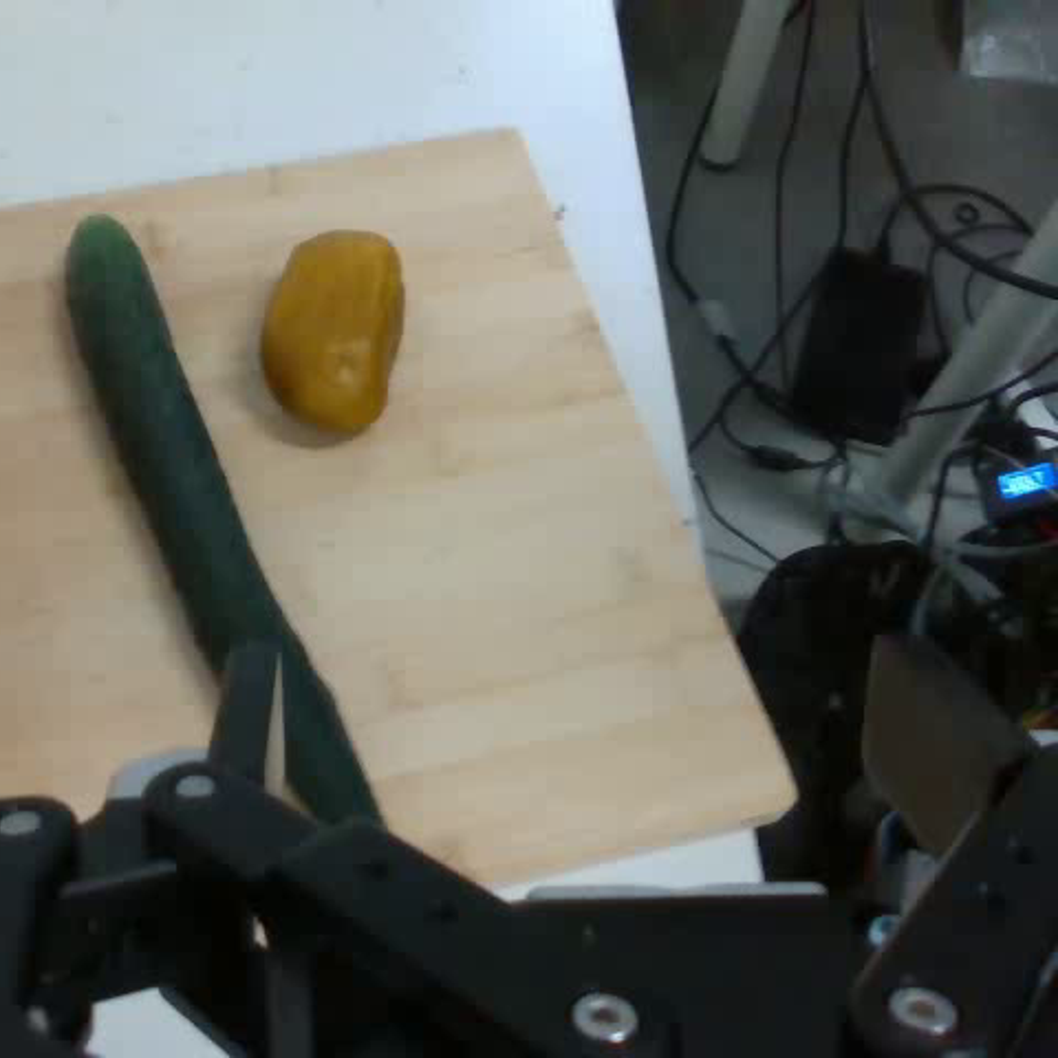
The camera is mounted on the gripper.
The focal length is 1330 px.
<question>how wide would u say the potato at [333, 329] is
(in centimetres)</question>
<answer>About 5.8 centimetres.</answer>
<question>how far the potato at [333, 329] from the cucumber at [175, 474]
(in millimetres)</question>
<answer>About 89 millimetres.</answer>
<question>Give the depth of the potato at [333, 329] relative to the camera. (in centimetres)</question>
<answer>About 54.2 centimetres.</answer>
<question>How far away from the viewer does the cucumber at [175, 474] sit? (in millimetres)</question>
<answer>About 521 millimetres.</answer>
